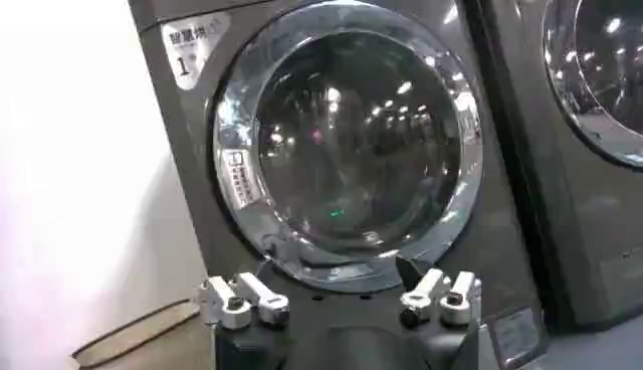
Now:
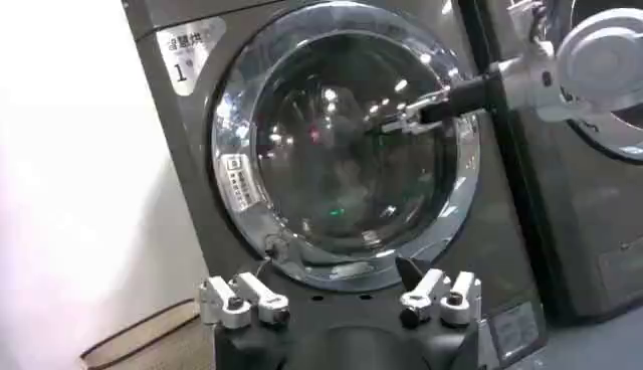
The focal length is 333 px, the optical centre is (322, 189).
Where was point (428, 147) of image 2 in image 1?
[430, 151]
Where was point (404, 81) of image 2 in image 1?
[408, 84]
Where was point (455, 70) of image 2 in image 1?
[460, 76]
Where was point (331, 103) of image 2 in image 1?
[333, 103]
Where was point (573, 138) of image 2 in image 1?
[575, 143]
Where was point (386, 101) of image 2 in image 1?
[389, 103]
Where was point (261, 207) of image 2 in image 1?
[262, 205]
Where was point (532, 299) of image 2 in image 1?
[533, 305]
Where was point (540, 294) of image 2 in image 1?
[540, 300]
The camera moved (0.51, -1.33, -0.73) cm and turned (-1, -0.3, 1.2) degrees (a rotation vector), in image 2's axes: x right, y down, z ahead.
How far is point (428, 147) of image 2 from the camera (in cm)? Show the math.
Same point in image 1: (430, 151)
Lens distortion: small
Without the rotation = (430, 151) rotated by (1, 0.3, -1.2) degrees = (431, 143)
Parallax in y = 143 - 147 = -4 px, too small to triangulate
Estimated depth ~ 72.0 cm
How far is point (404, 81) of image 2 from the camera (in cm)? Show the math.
Same point in image 1: (408, 84)
Lens distortion: small
Without the rotation = (408, 84) rotated by (1, 0.3, -1.2) degrees = (408, 76)
Parallax in y = 76 - 81 = -5 px, too small to triangulate
Estimated depth ~ 69.5 cm
